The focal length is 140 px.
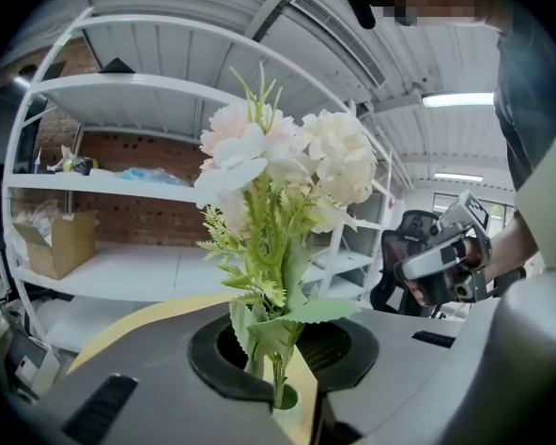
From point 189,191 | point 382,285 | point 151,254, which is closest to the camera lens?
point 189,191

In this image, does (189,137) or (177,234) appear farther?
(177,234)

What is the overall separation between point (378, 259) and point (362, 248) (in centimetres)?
26.6

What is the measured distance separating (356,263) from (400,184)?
3.871 metres

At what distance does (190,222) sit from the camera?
102.4 cm

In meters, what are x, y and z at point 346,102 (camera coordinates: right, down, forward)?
(0.844, -1.483, 1.361)

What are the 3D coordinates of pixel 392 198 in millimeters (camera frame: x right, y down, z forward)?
(1602, -342, 1684)

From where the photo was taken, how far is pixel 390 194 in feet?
5.375

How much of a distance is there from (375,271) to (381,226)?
1.999 feet

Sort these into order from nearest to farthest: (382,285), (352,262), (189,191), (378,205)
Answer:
1. (189,191)
2. (382,285)
3. (352,262)
4. (378,205)

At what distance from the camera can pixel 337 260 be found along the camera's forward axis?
4.417ft

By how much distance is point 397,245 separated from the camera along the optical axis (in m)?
0.797

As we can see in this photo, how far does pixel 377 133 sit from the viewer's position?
1.787 metres

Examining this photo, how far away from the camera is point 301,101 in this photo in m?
0.898

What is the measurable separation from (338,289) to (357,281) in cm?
43.4

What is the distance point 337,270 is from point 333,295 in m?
0.497

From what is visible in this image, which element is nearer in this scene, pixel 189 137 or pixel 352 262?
pixel 189 137

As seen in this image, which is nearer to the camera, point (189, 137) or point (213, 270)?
point (213, 270)

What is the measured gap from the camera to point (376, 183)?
1231mm

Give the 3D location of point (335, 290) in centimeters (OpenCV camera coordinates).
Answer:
(69.1, 81.0, 153.0)

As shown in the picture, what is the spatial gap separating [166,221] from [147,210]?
0.163m

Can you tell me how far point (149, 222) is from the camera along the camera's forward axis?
84.7 cm

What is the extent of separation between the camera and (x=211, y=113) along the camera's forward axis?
586mm
